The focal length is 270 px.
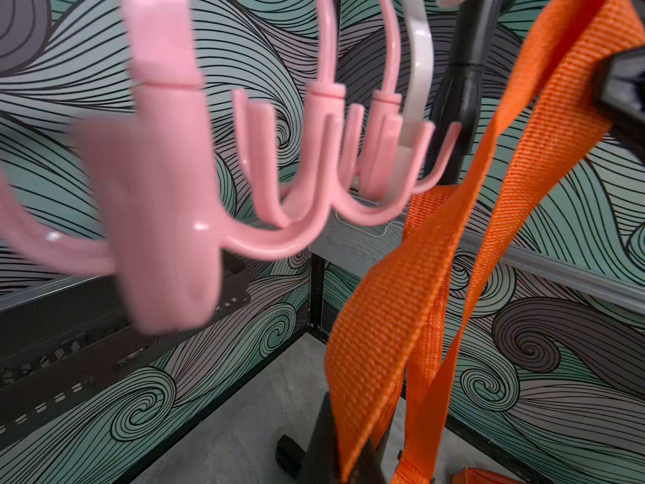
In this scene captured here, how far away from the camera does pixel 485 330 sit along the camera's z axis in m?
0.566

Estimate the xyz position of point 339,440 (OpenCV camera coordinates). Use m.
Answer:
(0.005, 0.049, 0.070)

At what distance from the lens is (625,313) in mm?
405

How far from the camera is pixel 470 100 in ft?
0.560

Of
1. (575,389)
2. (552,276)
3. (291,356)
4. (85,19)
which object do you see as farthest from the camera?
(291,356)

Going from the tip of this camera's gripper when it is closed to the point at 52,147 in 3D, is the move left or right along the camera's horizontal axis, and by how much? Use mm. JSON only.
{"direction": "left", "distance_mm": 329}

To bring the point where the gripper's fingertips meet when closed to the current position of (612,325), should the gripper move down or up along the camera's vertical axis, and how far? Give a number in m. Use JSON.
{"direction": "down", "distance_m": 0.079}

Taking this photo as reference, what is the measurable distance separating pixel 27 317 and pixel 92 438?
278 millimetres

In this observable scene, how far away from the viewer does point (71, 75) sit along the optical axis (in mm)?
345

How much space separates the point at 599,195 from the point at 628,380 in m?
0.311

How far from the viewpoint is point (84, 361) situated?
0.965 feet

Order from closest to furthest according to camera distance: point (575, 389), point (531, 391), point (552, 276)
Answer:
point (552, 276)
point (575, 389)
point (531, 391)

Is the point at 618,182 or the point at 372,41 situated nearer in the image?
the point at 618,182

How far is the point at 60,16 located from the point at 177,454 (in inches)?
26.71

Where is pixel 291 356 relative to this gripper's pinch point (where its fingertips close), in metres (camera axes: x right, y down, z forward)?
(-0.093, 0.252, 0.678)

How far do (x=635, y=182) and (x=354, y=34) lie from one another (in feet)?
1.765

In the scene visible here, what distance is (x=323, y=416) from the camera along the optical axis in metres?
0.077

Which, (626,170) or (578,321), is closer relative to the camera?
(626,170)

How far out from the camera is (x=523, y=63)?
0.097 metres

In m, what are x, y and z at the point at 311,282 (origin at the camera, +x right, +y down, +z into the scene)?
(-0.034, 0.120, 0.855)

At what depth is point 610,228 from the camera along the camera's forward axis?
0.391 meters

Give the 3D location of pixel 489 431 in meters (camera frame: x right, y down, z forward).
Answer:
(0.410, 0.433, 0.628)

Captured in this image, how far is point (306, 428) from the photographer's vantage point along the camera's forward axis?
23.78 inches

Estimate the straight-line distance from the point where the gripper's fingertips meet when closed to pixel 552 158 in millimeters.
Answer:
121

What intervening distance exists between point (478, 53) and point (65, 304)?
510mm

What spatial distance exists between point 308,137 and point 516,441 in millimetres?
825

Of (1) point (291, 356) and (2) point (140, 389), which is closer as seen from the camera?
(2) point (140, 389)
